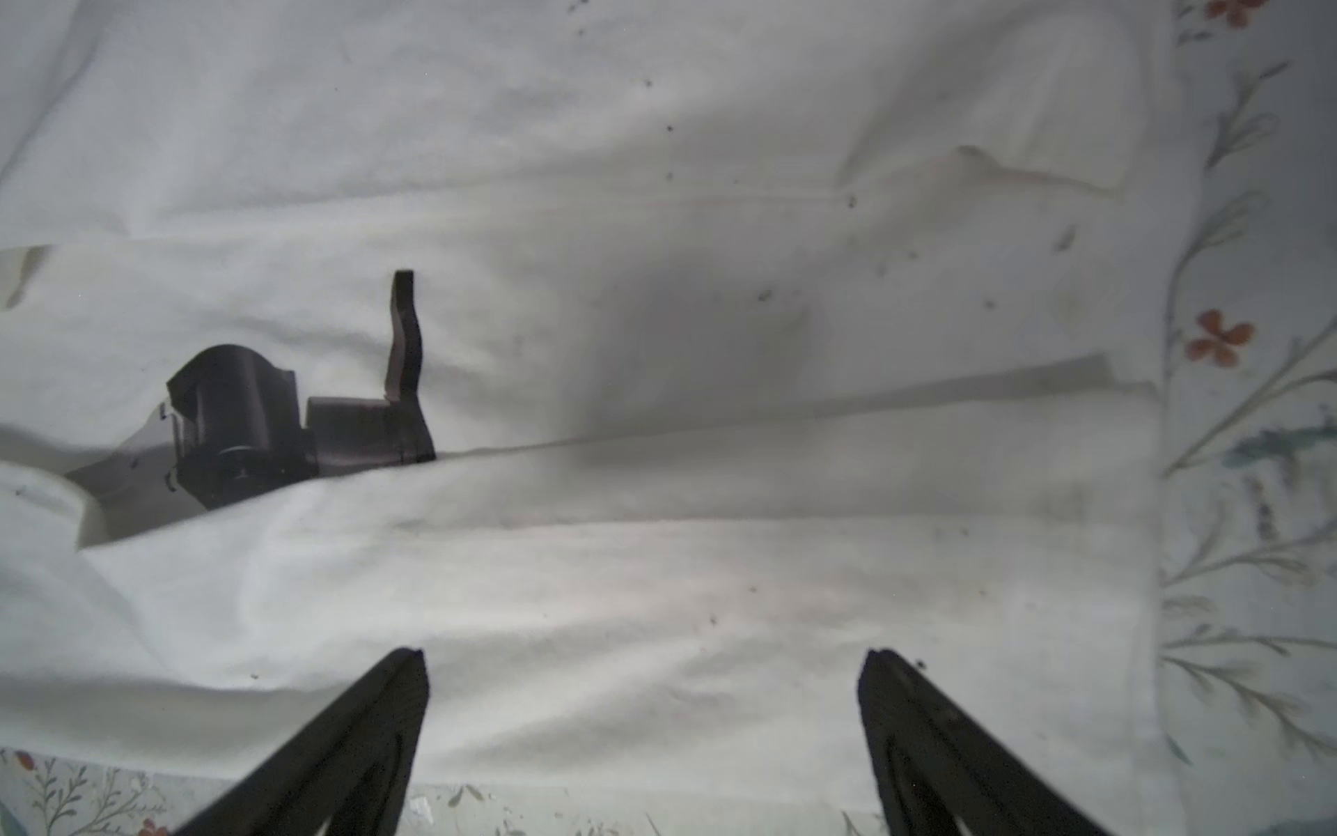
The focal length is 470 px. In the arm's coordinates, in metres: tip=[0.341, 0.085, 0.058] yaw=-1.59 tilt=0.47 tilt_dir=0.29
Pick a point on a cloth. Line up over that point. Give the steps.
Cloth: at (647, 599)
Spot straight below the gripper: (664, 586)
Gap right in the image ~ -0.005 m
Gap up in the image ~ -0.004 m
Image right, in the arm's axes = (cos(yaw), sin(yaw)) = (cos(-1.59), sin(-1.59)) = (-0.019, -1.000)
Image up, in the arm's axes = (-sin(yaw), cos(yaw)) = (1.000, -0.019)
Move = gap right * image right + gap up * image up = -0.005 * (-0.019, -1.000) + (-0.004) * (1.000, -0.019) = (-0.004, 0.005) m
New position = tip + move = (0.341, 0.085) + (-0.004, 0.005) = (0.337, 0.090) m
Distance to move = sqrt((-0.004)**2 + 0.005**2) = 0.006 m
Already lined up (within 0.02 m)? 0.006 < 0.02, so yes
